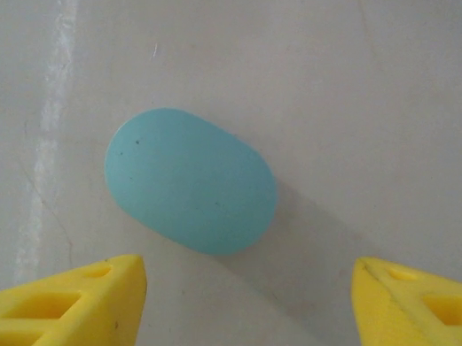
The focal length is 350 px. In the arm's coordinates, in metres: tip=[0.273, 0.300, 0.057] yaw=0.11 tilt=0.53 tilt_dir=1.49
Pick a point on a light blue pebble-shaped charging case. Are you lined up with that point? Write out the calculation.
Light blue pebble-shaped charging case: pixel (191, 180)
Where the gripper would land: (241, 251)
Gap right in the image ≈ -0.016 m
Gap up in the image ≈ 0.024 m
Image right, in the arm's axes = (cos(yaw), sin(yaw)) = (cos(0.11), sin(0.11)) = (0.994, 0.110)
Image up, in the arm's axes = (-sin(yaw), cos(yaw)) = (-0.110, 0.994)
Move = gap right × image right + gap up × image up = -0.016 × (0.994, 0.110) + 0.024 × (-0.110, 0.994) = (-0.019, 0.022) m
Target = tip + move = (0.273, 0.300) + (-0.019, 0.022) = (0.254, 0.322) m
Length of the move = √((-0.019)² + 0.022²) = 0.029 m
Lined up (within 0.02 m)? 0.029 ≥ 0.02, so no
